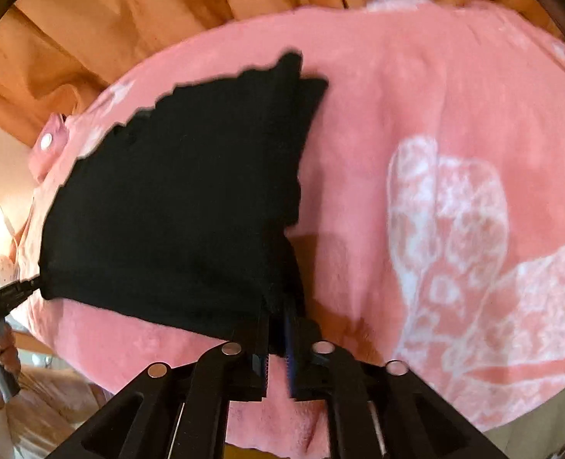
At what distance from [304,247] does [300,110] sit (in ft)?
0.350

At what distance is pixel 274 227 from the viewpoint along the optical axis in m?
0.136

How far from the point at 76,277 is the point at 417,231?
0.316m

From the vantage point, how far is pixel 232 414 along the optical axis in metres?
0.110

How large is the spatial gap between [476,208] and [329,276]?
103mm

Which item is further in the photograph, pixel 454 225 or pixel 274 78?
pixel 274 78

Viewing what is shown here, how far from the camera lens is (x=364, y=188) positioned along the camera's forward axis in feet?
0.451

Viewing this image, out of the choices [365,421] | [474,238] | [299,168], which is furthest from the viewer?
[299,168]

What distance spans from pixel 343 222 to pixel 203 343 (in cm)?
11.7

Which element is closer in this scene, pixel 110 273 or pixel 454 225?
pixel 454 225

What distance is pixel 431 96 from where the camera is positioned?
0.454ft

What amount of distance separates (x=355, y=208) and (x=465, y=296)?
3.31 inches

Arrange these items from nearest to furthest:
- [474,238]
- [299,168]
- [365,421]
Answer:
1. [365,421]
2. [474,238]
3. [299,168]

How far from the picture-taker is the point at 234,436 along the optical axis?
0.104 meters

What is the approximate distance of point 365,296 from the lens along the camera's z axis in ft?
0.386

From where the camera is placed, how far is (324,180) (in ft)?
0.485

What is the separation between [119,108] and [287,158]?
41.5 centimetres

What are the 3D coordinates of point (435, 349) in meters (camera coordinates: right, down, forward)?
(0.083, 0.062, 0.095)

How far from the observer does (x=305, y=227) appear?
0.141 m

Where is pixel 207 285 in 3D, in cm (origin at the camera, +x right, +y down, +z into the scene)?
(-4.7, 3.5, 14.1)

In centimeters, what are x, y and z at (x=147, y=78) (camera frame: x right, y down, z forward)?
(-26.3, -30.5, 34.1)

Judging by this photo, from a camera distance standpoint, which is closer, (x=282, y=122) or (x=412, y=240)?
(x=412, y=240)

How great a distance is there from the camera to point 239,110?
0.571 feet
